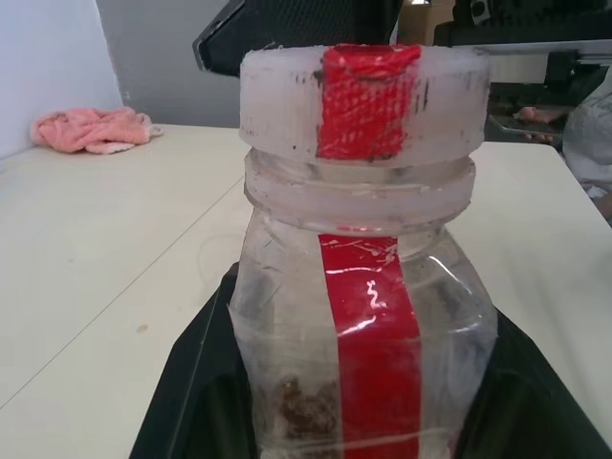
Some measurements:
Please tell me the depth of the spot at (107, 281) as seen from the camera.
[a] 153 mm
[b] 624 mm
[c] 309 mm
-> [c] 309 mm
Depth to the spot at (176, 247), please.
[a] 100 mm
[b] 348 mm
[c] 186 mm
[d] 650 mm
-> [b] 348 mm
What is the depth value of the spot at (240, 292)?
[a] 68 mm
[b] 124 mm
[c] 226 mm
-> [a] 68 mm
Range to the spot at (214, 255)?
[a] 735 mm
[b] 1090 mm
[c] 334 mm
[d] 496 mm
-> [c] 334 mm
